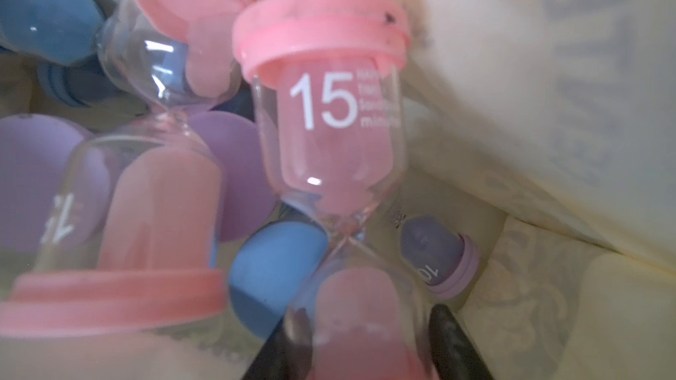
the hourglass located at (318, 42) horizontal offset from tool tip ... Left: 1.1 centimeters.
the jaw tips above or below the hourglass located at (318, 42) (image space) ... Below.
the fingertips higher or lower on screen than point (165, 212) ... Lower.
